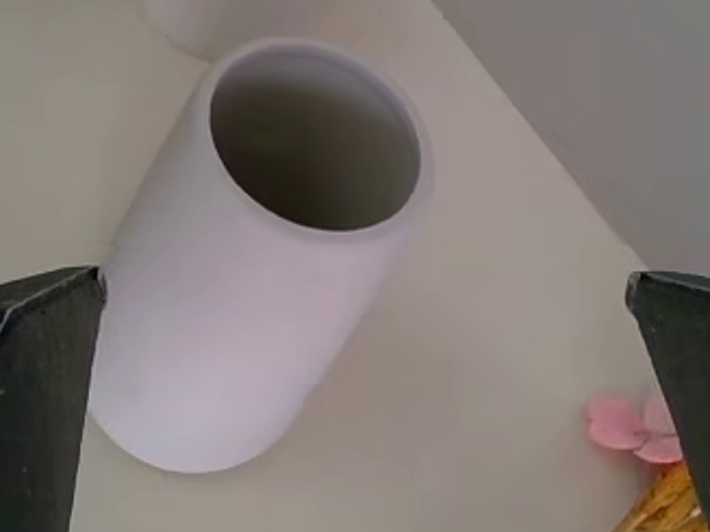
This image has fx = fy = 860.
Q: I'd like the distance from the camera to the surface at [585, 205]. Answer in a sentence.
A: The surface at [585, 205] lies at roughly 43.4 centimeters from the camera.
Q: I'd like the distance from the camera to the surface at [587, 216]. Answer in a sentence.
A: The surface at [587, 216] lies at roughly 43.0 centimeters from the camera.
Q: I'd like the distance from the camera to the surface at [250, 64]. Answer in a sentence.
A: The surface at [250, 64] lies at roughly 20.4 centimeters from the camera.
